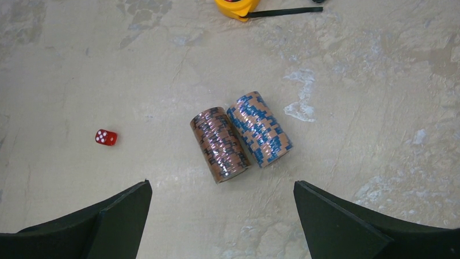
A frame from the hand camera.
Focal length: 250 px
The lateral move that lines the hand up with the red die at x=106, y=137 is 14.0 cm to the left.
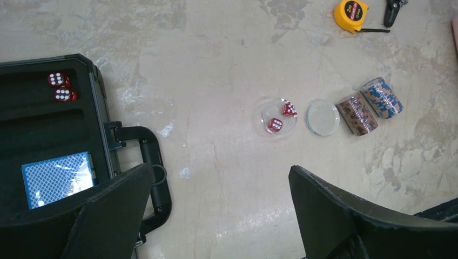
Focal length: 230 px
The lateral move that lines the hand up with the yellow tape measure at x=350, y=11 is 22.7 cm to the right.
